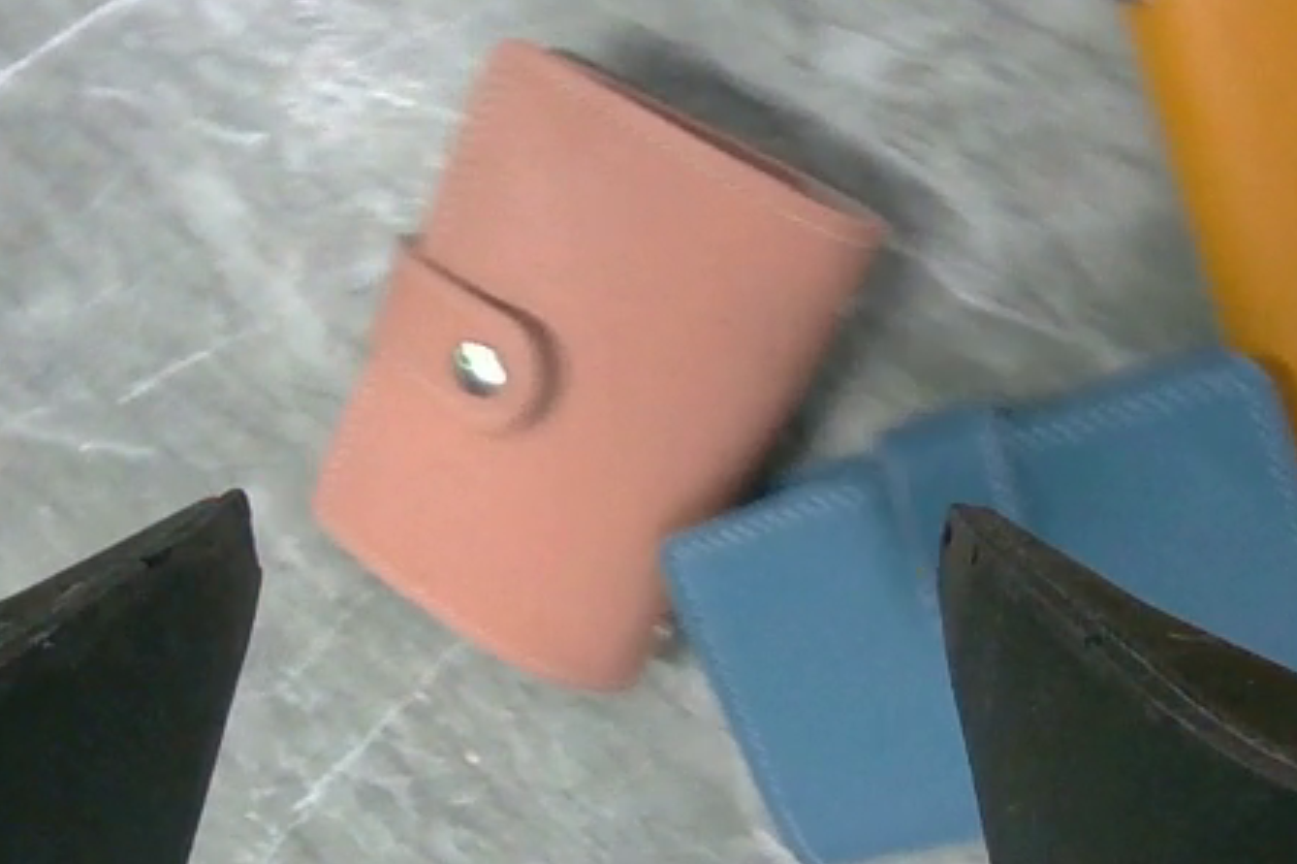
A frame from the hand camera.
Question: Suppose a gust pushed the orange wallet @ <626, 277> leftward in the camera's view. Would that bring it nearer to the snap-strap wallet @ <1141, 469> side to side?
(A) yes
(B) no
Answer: B

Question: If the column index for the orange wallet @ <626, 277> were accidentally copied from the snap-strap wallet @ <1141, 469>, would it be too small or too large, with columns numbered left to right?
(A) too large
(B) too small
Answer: A

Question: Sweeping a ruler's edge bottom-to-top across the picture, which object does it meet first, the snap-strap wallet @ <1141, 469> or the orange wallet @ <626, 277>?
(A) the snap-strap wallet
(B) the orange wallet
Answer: A

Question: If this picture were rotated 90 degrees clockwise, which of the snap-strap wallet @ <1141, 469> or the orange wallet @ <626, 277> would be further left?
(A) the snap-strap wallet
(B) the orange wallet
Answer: A

